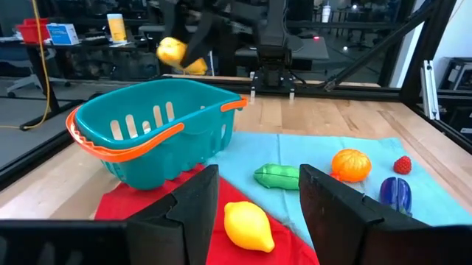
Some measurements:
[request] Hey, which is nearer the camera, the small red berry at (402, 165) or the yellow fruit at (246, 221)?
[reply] The yellow fruit
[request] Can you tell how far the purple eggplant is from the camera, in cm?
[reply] 28.1 centimetres
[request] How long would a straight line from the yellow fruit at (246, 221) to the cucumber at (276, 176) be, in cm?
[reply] 9.8 centimetres
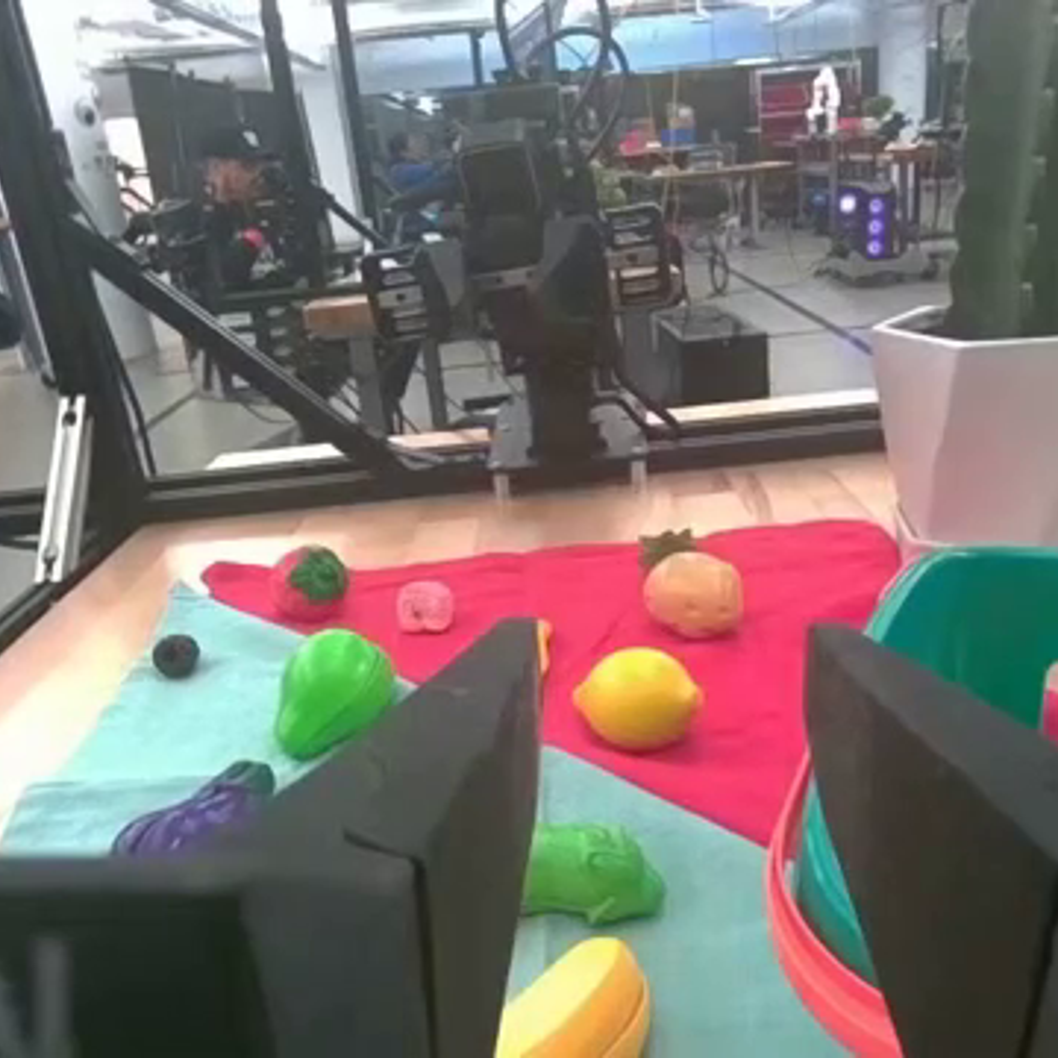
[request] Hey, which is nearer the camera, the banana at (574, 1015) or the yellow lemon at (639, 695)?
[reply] The banana
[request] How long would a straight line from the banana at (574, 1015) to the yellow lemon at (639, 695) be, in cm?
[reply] 15.9 centimetres
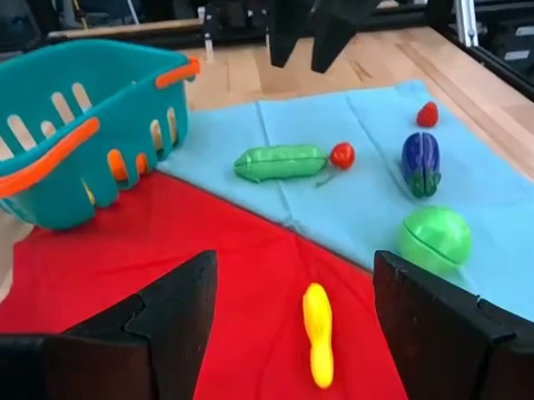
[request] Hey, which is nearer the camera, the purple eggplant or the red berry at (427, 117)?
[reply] The purple eggplant
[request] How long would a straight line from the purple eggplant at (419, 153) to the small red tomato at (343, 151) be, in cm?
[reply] 6.9 centimetres
